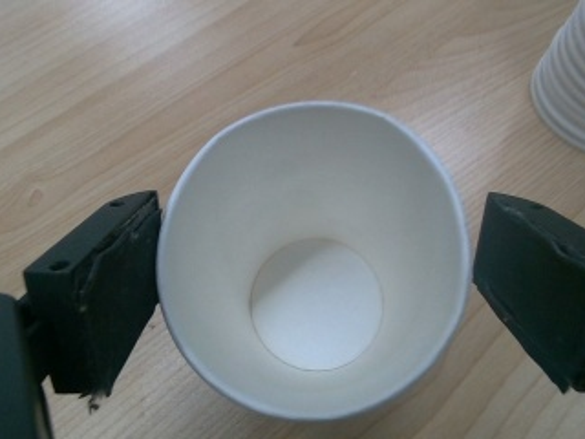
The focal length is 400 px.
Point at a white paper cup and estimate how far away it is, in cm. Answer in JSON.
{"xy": [313, 269], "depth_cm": 16.0}
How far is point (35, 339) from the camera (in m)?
0.06
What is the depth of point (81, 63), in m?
0.23
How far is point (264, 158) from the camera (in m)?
0.10
